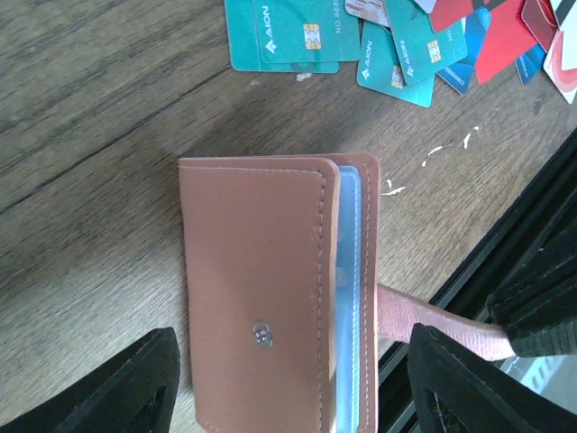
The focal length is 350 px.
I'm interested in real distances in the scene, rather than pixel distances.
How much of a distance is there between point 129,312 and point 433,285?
176mm

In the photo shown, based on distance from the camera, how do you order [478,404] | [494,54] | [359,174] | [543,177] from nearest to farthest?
[478,404] < [359,174] < [494,54] < [543,177]

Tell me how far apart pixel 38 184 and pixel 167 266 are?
53 millimetres

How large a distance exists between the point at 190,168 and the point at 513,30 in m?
0.231

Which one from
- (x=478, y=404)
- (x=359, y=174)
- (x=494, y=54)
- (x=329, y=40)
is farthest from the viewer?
(x=494, y=54)

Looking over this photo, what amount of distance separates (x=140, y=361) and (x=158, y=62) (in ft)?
0.353

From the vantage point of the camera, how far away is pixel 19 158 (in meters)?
0.115

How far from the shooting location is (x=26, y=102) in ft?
0.375

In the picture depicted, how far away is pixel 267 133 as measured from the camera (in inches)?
6.15

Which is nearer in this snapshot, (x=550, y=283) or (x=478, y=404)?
(x=478, y=404)

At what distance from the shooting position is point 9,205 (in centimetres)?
11.5

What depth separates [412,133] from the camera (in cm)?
19.8

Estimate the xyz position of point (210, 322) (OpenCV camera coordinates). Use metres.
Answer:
(-0.031, 0.039, 0.132)

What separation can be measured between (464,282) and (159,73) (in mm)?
225

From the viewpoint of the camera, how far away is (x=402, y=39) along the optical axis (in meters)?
0.182

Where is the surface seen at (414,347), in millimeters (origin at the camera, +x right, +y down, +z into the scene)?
(32, 34, 92)

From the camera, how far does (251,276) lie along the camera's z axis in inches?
4.40

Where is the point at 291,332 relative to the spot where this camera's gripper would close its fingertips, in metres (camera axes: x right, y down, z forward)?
(-0.001, -0.002, 0.007)

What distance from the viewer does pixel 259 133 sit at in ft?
0.506

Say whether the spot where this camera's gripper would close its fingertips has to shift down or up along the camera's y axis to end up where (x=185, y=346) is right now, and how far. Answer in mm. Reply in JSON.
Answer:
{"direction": "down", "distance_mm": 20}

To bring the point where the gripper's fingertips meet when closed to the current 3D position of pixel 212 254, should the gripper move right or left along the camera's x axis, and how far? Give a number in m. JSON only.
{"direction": "left", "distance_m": 0.029}

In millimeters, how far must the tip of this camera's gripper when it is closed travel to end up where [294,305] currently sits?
12

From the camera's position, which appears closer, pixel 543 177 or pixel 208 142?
pixel 208 142

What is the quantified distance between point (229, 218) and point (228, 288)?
0.96 inches

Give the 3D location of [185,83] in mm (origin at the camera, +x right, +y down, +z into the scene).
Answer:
(-42, -53, 137)

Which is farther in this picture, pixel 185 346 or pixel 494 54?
pixel 494 54

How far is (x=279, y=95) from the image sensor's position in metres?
0.156
